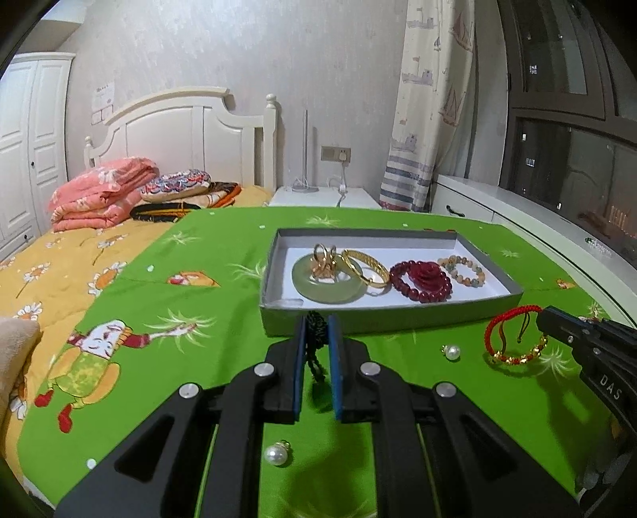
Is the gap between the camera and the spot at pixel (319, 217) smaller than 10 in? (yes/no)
no

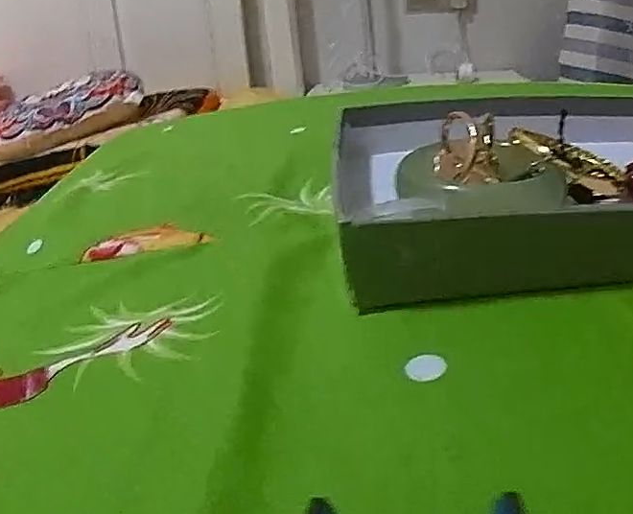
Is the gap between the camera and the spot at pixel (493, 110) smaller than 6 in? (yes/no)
no

